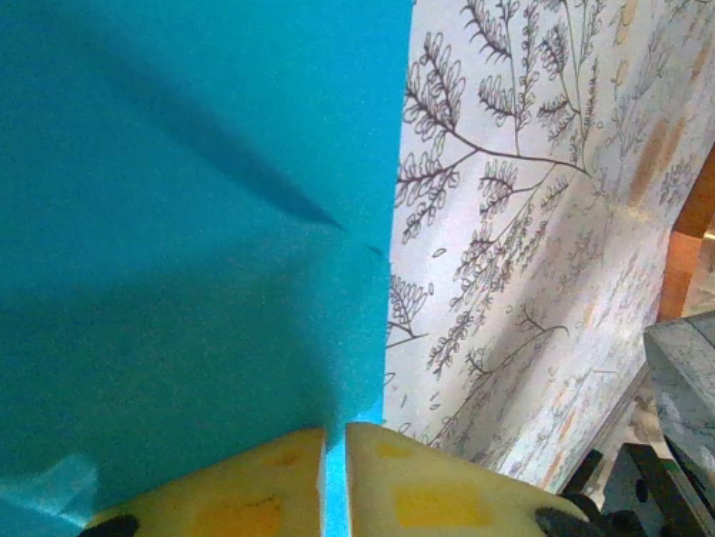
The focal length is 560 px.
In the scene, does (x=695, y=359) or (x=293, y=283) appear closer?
(x=293, y=283)

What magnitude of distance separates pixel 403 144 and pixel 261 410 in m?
0.045

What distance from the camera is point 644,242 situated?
1.009 feet

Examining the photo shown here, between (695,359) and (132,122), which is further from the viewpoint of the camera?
(695,359)

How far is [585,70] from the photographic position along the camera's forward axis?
13.8 centimetres

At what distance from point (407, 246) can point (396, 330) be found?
1.8 cm

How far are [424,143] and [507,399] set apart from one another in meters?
0.132

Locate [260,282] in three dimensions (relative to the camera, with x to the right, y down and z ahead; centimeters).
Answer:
(-1.2, 0.2, 6.8)

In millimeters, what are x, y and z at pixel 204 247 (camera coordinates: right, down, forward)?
(-17, -2, 60)

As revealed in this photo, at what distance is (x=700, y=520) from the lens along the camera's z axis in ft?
0.523

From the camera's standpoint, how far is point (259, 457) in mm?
78

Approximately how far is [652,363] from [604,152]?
0.070 meters

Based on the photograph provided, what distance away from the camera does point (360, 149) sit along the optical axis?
74 mm

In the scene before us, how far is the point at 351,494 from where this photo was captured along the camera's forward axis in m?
0.070

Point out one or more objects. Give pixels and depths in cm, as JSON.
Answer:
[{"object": "sheet", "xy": [122, 190], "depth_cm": 5.0}]

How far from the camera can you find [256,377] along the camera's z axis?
0.245ft

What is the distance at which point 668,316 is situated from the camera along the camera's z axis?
505mm

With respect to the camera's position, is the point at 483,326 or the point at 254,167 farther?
the point at 483,326
